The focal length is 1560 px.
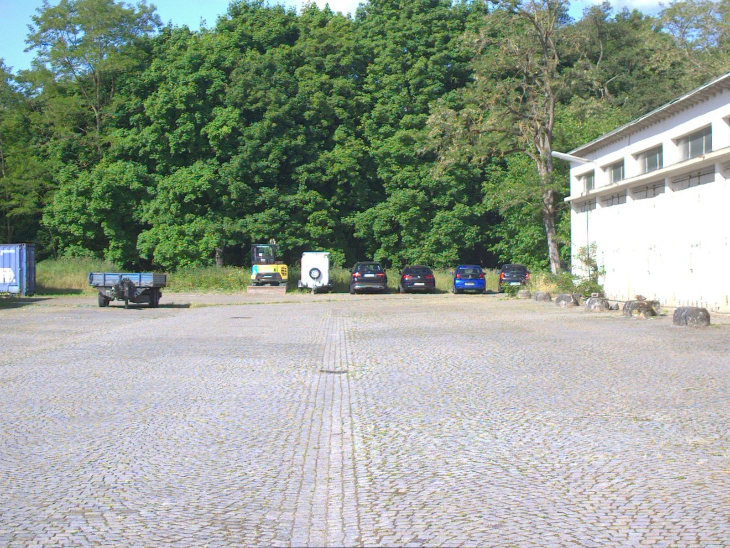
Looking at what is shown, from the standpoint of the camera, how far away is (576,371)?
2183 centimetres

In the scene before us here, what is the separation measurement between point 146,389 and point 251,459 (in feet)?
26.0

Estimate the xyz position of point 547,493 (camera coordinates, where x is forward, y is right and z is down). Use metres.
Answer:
(10.44, 1.22, 1.45)

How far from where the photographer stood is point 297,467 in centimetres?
1223

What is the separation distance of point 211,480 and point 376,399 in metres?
7.65

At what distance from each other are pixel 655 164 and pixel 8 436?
3788 centimetres

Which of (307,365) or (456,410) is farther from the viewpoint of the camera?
(307,365)

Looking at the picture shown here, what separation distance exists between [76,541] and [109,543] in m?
0.28

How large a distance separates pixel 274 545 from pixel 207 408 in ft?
28.9

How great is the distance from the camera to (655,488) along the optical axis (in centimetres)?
1038

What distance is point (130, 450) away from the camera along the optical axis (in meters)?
13.5

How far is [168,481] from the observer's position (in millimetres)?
11420

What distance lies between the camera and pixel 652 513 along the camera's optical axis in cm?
936

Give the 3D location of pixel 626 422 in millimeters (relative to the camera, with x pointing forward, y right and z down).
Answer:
(14773, 2468, 1387)

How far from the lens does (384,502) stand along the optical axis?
34.4 feet

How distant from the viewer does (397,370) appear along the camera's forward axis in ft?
80.6

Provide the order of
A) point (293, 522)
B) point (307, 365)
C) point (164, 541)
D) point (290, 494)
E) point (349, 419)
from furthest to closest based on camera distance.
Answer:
1. point (307, 365)
2. point (349, 419)
3. point (290, 494)
4. point (293, 522)
5. point (164, 541)

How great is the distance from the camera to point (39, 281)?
253 ft

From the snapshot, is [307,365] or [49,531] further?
[307,365]

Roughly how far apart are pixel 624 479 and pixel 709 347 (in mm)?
15843

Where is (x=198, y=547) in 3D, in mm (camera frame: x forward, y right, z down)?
(8667, -922, 1503)

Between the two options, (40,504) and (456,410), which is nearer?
(40,504)

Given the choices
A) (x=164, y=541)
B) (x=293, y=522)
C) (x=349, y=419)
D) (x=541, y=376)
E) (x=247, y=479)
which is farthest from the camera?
(x=541, y=376)
